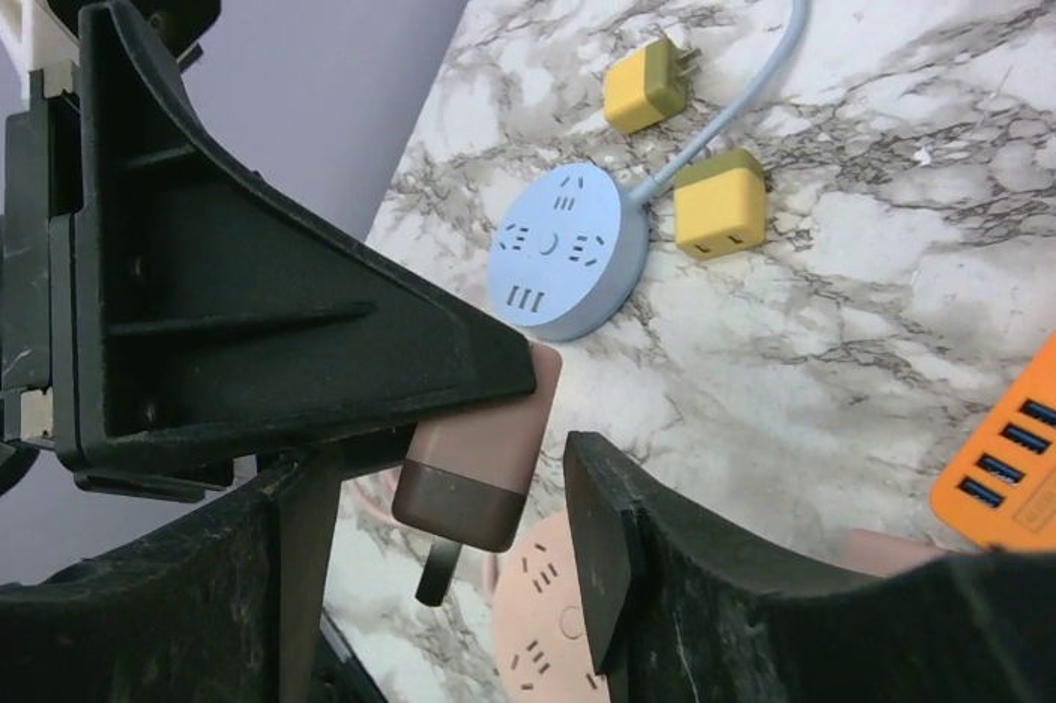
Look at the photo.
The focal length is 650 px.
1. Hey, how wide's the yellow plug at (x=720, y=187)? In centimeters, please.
4.3 centimeters
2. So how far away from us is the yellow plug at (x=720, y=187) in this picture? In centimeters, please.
32.5 centimeters
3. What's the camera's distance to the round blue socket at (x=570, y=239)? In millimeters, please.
389 millimeters
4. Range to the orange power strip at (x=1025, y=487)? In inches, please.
8.0 inches
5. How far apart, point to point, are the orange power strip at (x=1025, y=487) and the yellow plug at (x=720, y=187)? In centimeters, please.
18.4 centimeters
